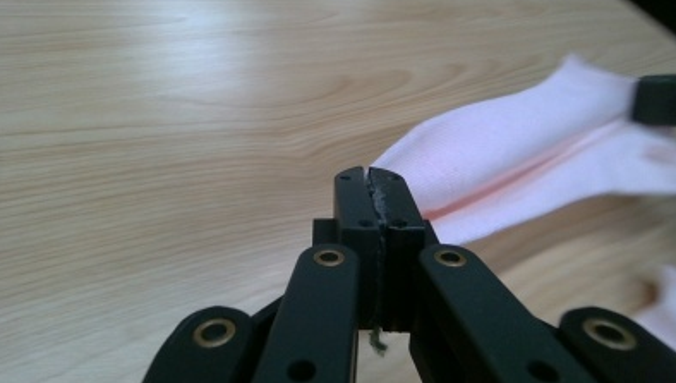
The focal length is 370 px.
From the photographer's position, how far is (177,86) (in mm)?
170

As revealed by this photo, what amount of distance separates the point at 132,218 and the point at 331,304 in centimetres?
10.0

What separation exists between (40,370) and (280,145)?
11.3cm

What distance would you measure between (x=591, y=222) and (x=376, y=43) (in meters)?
0.161

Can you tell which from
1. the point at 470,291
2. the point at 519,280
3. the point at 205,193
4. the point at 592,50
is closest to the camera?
the point at 470,291

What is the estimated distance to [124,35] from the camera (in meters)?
0.178

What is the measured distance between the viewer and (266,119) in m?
0.174

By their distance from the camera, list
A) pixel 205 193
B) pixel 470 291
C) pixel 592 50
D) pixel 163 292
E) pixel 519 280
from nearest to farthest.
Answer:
pixel 470 291
pixel 163 292
pixel 205 193
pixel 519 280
pixel 592 50

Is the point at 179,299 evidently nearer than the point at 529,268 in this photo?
Yes

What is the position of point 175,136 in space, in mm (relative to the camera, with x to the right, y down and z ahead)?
(-68, -23, 154)

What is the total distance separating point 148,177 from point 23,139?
47 mm

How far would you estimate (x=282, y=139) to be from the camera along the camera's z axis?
0.170 meters

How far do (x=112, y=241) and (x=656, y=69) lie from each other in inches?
17.88

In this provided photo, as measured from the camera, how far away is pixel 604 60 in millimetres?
328

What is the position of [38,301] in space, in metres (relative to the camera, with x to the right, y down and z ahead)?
(-0.089, 0.033, 0.107)

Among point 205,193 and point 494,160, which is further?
point 494,160

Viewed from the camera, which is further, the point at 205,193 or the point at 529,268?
the point at 529,268

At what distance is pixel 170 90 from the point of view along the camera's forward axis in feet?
0.550

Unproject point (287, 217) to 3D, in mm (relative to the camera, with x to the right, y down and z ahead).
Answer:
(-20, 10, 148)

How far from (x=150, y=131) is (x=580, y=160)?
0.647 feet

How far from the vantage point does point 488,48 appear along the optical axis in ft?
0.910

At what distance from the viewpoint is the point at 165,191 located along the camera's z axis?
0.455 ft

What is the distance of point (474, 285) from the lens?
65 millimetres
